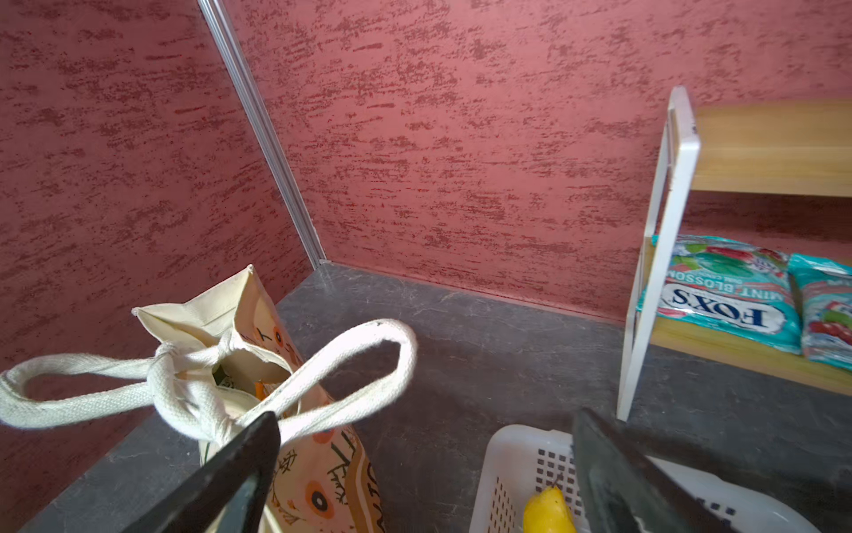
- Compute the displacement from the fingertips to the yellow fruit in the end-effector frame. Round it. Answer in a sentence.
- It needs 13 cm to the right, 25 cm down and 9 cm forward.
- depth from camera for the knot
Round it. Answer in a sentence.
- It's about 22 cm away.
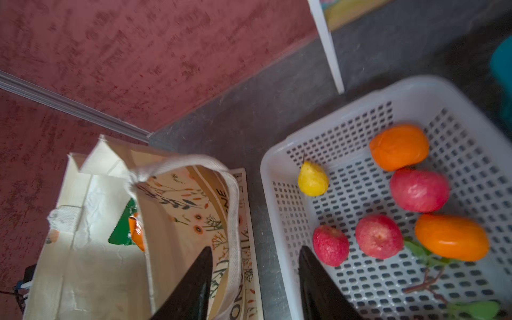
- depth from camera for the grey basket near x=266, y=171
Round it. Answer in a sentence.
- It's about 32 cm away.
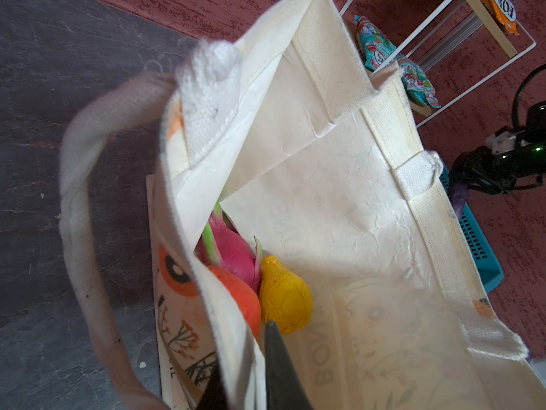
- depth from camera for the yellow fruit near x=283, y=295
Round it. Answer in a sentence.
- It's about 25 cm away.
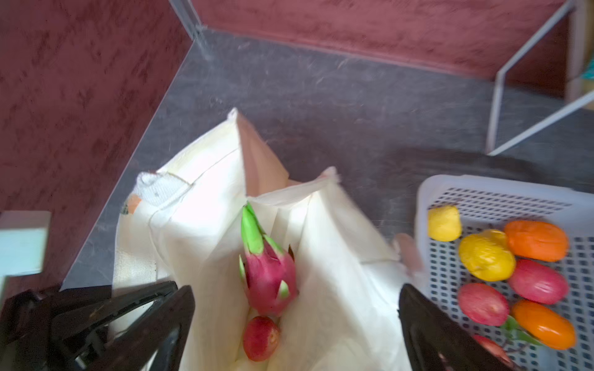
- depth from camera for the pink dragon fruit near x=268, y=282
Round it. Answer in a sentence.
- It's about 31 cm away.
